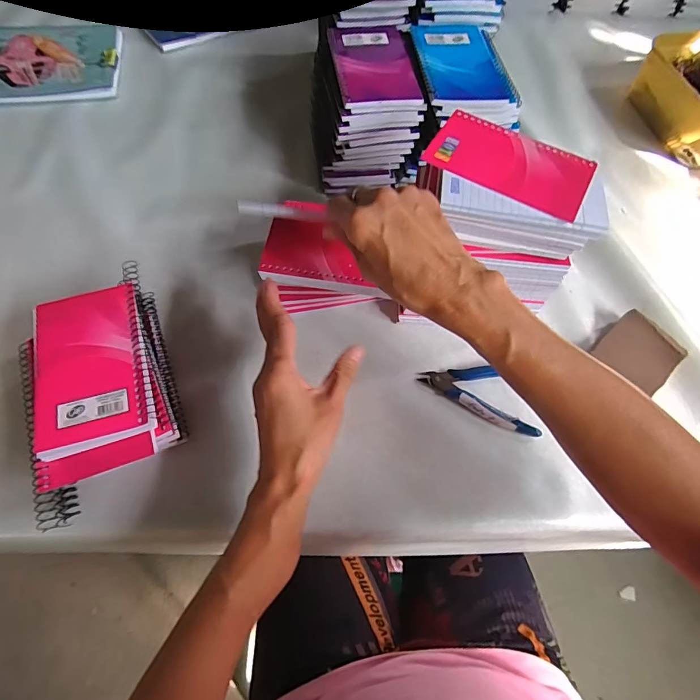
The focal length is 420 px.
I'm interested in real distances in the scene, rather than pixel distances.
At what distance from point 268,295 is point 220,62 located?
509 millimetres

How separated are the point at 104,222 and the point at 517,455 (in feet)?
1.677

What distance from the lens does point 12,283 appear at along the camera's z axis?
0.425m

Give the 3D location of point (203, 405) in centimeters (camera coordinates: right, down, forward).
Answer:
(-13.6, 5.1, 38.8)

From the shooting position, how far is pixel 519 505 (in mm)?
362

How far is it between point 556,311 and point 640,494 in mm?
250

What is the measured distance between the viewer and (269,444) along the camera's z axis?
28.0 cm

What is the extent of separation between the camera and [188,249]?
47.4cm

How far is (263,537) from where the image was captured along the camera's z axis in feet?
0.858

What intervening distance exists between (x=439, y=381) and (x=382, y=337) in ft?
0.243

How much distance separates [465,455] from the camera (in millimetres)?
380

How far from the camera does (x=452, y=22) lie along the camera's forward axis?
1.647 feet

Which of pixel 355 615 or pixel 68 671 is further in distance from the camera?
pixel 68 671

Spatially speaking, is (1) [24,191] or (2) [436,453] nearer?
(2) [436,453]

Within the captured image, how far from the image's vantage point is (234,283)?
1.499ft

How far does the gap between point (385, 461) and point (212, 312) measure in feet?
0.767

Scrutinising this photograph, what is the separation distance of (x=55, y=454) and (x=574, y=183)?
0.453 m

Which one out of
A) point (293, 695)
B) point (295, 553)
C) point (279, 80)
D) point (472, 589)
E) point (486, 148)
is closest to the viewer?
point (295, 553)

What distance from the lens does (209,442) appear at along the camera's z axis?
0.378 m

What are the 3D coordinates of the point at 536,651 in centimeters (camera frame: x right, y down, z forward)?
(18.8, 30.3, 41.9)

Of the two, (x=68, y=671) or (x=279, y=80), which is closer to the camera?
(x=279, y=80)

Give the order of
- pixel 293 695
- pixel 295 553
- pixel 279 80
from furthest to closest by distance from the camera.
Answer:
pixel 279 80 → pixel 293 695 → pixel 295 553

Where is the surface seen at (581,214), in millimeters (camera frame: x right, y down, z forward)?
(180, -105, 323)
